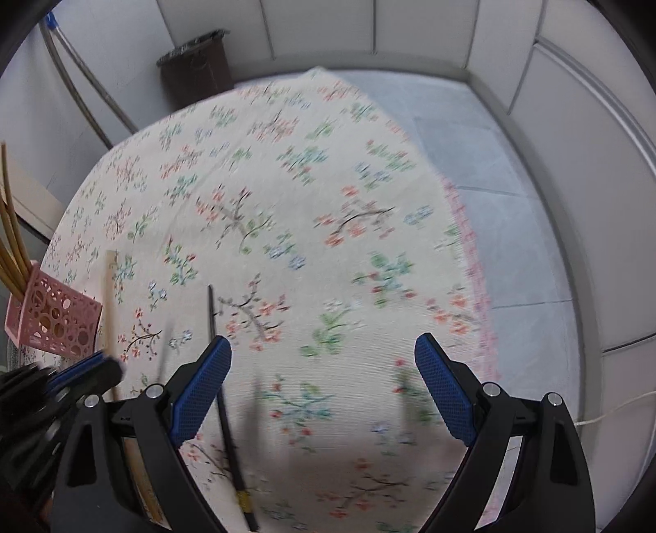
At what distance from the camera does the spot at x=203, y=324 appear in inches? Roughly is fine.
Approx. 7in

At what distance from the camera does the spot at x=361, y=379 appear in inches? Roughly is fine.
Approx. 6in

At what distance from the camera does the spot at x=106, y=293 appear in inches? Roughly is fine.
Approx. 8in

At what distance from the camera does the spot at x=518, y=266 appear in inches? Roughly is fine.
Approx. 17in

